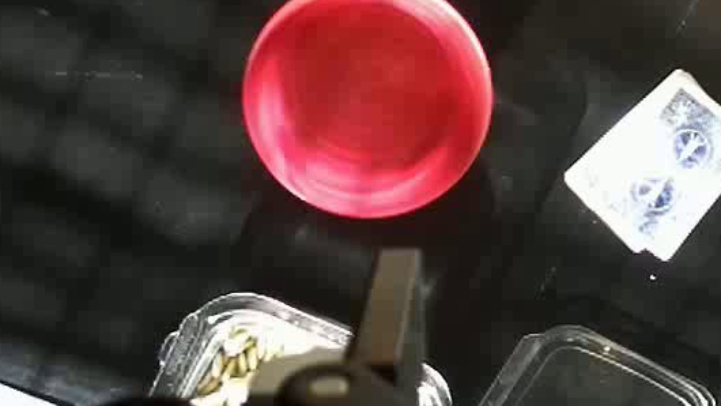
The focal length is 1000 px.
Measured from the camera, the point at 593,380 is 581 millimetres away.
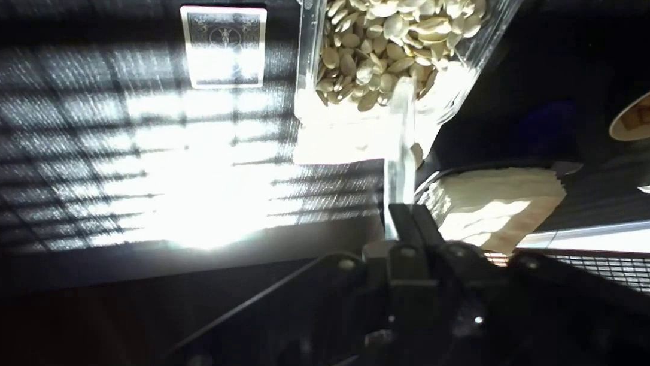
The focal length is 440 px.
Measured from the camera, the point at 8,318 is 1092 millimetres away.
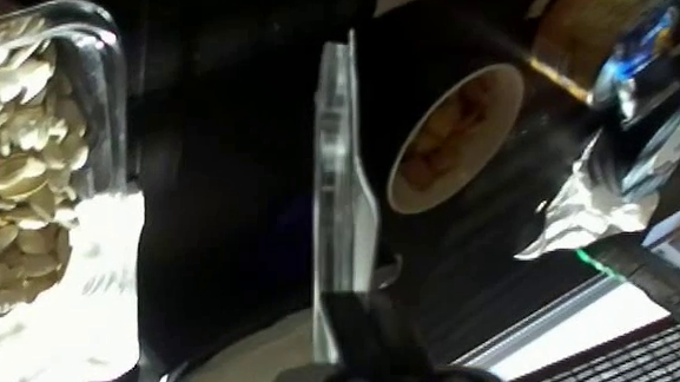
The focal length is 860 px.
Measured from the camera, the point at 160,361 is 604 millimetres away.
